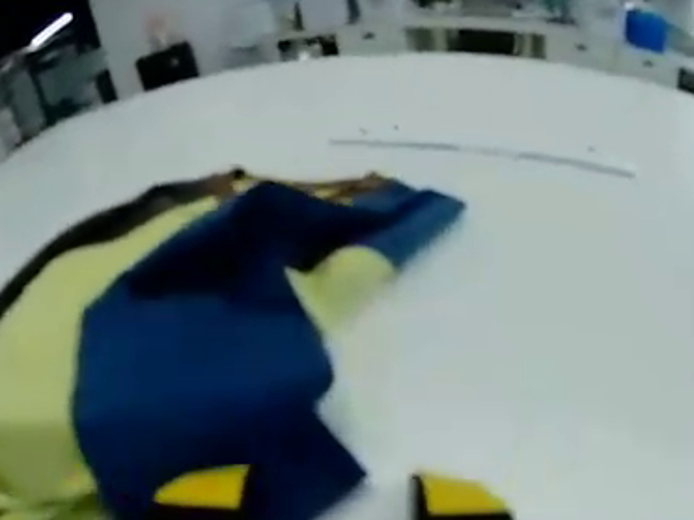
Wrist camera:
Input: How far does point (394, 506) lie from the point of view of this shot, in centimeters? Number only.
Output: 11.2
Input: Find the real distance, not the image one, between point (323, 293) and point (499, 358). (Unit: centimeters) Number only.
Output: 8.7
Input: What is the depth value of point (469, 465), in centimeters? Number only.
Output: 12.1
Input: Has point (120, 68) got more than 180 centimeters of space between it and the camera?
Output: yes
